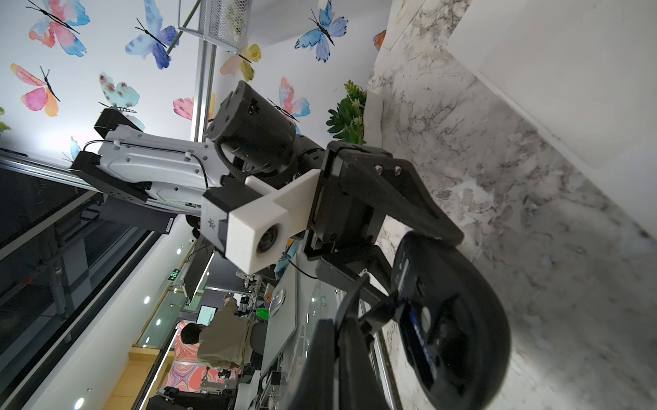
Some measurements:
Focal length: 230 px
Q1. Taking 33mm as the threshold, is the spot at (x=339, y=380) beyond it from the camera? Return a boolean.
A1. true

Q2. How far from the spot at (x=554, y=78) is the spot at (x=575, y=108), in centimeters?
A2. approx. 2.9cm

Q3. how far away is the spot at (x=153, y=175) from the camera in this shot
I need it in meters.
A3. approx. 0.288m

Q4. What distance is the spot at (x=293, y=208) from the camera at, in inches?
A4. approx. 6.2in

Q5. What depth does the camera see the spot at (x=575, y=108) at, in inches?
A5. approx. 5.1in

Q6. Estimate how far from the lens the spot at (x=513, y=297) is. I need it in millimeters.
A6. approx. 142mm

